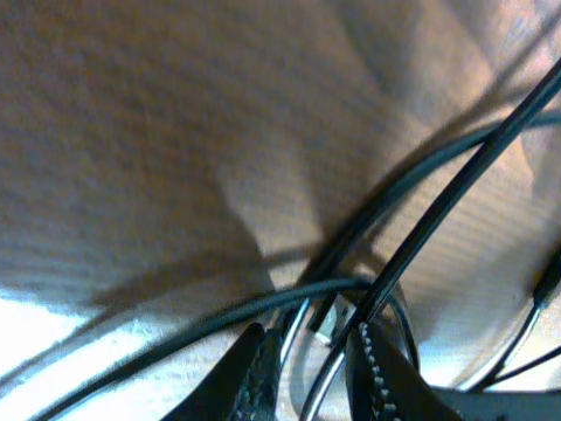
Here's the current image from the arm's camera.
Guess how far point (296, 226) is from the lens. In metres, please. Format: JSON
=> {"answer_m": 0.085}
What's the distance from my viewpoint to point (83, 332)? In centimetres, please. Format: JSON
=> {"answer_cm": 7.6}
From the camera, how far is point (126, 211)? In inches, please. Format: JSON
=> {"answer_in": 2.6}
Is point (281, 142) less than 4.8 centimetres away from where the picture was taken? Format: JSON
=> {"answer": false}
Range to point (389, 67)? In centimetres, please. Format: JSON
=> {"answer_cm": 7.2}
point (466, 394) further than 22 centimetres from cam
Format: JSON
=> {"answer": false}
